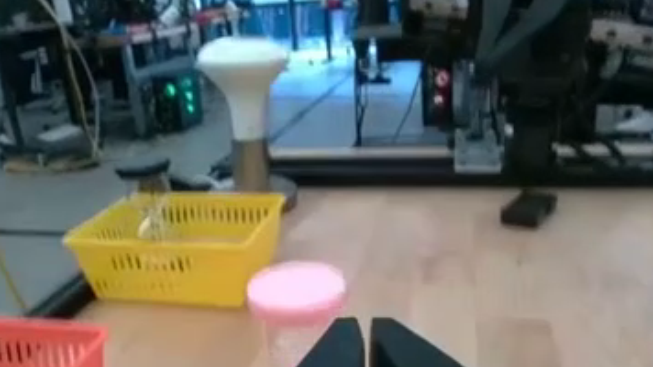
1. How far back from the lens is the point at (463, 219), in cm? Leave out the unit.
58.2
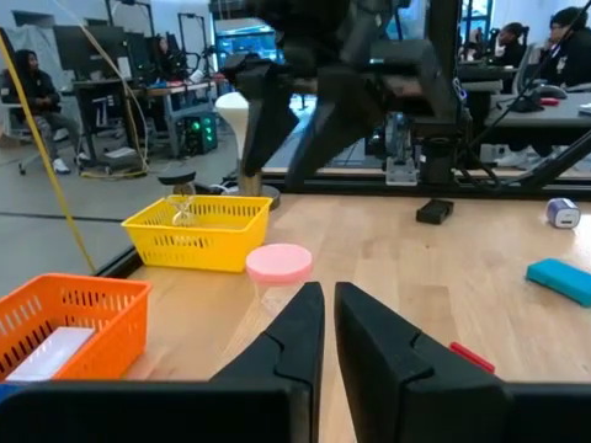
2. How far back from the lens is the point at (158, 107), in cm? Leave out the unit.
414.4
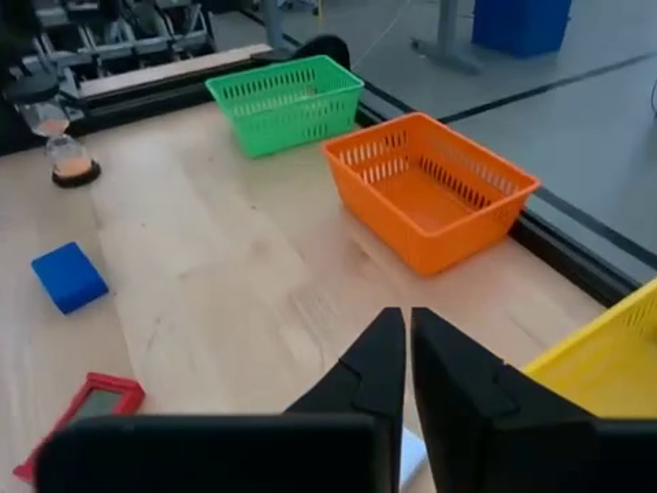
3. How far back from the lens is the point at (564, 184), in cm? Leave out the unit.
171.4
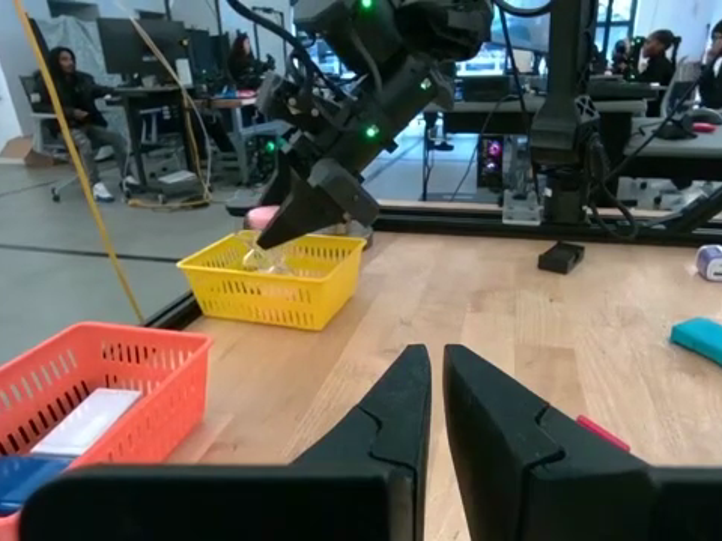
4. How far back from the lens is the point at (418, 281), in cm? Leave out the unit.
53.5
